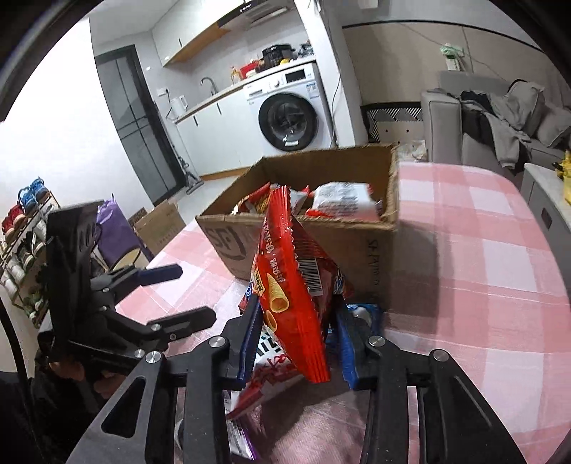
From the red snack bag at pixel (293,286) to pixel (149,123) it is 343.1 centimeters.
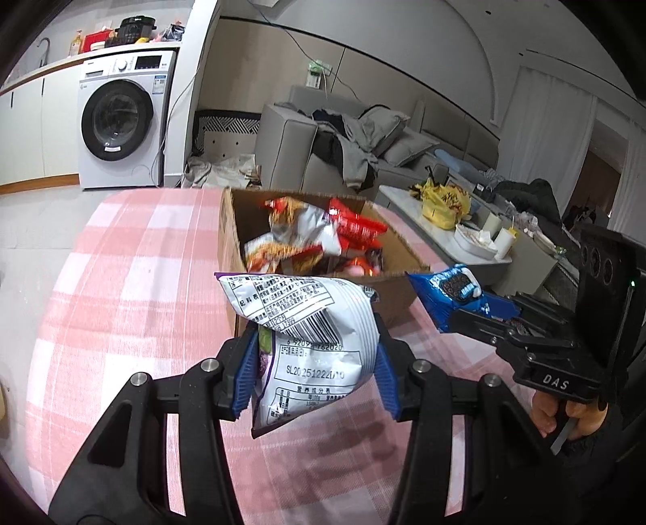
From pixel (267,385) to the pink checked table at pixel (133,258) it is 37.0 centimeters.
